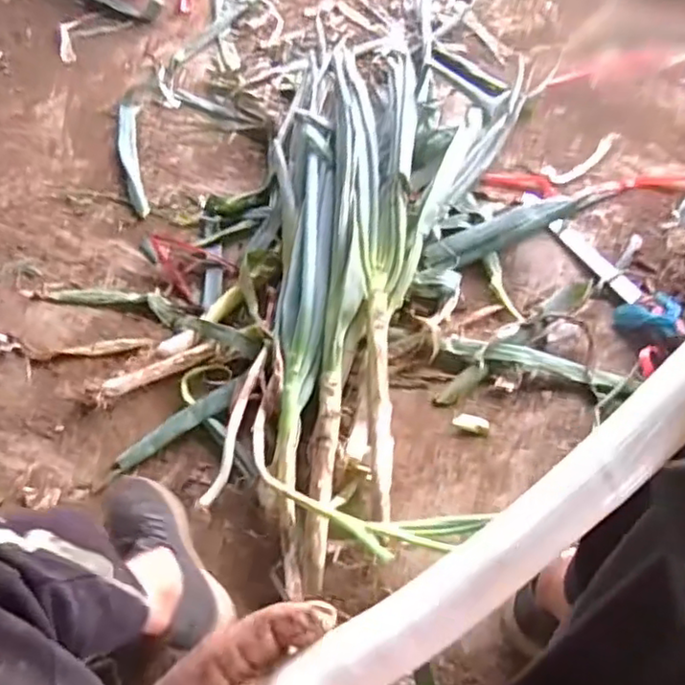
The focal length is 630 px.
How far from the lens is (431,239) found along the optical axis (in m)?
1.012

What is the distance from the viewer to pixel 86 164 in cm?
124.9

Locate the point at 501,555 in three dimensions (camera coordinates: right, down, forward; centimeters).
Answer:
(5.7, 7.7, 22.5)

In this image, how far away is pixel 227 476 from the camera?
81.9cm

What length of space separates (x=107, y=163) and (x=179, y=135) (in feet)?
0.498

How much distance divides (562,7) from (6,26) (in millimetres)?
1330

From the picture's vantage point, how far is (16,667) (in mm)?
361

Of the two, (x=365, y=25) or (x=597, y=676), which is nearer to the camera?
(x=597, y=676)

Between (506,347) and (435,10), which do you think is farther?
(435,10)

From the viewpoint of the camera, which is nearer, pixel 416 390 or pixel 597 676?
pixel 597 676

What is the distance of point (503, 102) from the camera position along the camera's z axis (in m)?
1.215

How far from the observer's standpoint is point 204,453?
88.1 centimetres

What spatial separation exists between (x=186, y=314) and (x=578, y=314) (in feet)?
1.992

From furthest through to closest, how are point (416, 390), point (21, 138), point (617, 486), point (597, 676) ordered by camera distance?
point (21, 138) → point (416, 390) → point (597, 676) → point (617, 486)

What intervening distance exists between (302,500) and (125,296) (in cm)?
48.8

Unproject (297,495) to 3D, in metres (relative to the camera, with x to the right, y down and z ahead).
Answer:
(-0.056, 0.192, 0.780)

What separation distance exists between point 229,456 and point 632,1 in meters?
1.338

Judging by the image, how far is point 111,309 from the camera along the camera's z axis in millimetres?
1031

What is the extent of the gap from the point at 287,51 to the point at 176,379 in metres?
0.823

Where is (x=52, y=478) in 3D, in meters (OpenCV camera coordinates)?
(-0.403, 0.189, 0.868)

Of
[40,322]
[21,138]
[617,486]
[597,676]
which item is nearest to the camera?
[617,486]

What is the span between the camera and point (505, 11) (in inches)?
55.92

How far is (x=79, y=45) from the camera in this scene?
4.848 ft
